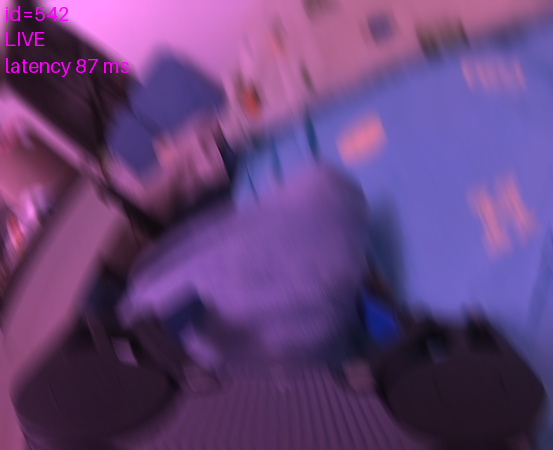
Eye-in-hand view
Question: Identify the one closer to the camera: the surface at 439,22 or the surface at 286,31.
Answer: surface at 439,22

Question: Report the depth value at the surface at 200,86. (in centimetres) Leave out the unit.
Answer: 100

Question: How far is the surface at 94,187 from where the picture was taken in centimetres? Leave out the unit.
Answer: 61

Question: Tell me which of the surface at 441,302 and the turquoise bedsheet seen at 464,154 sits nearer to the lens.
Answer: surface at 441,302

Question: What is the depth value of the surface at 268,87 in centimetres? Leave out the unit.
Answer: 50

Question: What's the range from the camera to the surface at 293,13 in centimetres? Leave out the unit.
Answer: 43

